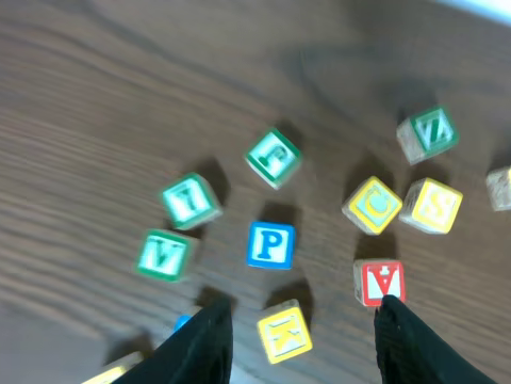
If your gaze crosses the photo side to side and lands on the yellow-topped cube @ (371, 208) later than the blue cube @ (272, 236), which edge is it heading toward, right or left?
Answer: right
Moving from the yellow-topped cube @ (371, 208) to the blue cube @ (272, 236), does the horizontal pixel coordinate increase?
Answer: no
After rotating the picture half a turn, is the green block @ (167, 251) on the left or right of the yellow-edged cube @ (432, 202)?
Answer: right
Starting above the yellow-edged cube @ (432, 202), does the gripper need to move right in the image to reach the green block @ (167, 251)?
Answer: no
